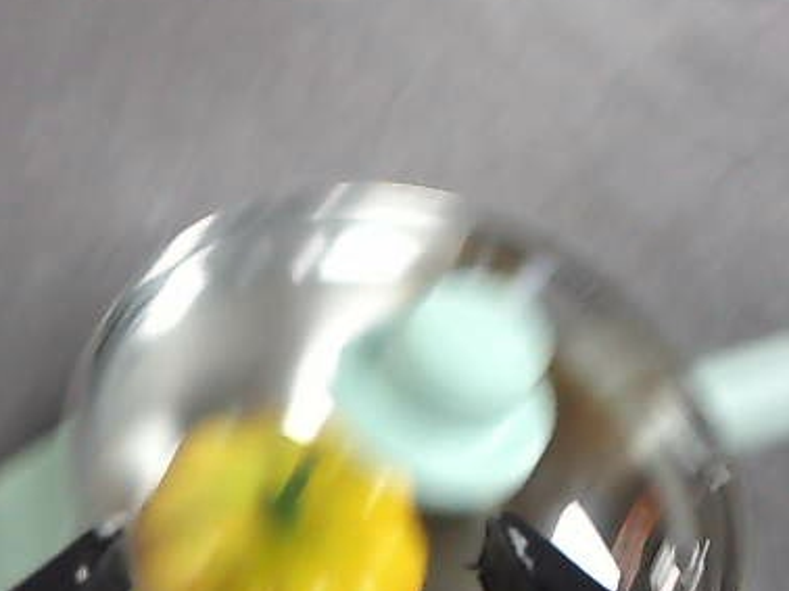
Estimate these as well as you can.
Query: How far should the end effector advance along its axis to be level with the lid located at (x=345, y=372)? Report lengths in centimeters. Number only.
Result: 7.6
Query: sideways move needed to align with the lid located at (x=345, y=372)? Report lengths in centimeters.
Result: right 0.8
